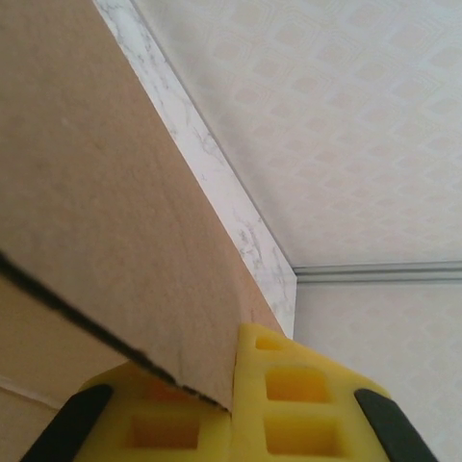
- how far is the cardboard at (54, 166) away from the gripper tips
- Around 2.5 in
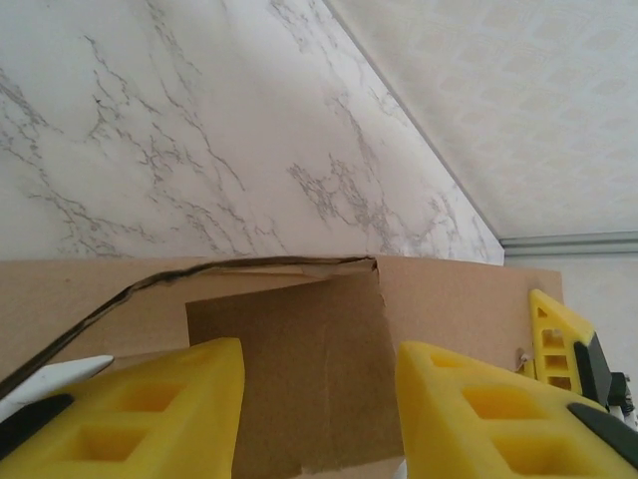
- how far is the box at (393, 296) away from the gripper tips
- Around 1.2 in
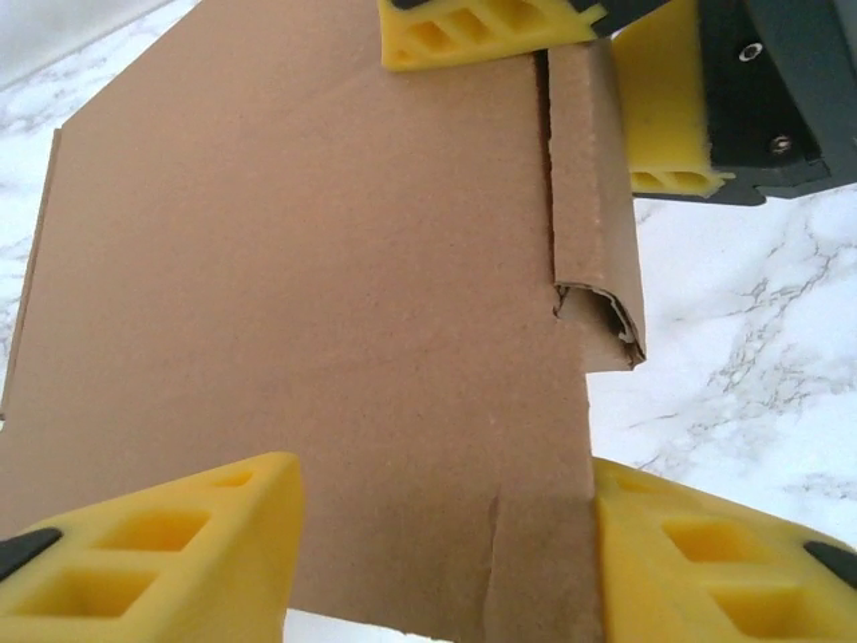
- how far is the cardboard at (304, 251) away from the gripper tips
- Around 2.6 in
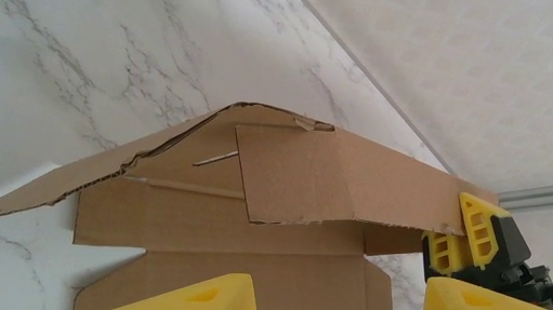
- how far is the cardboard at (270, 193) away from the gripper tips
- Around 3.5 in
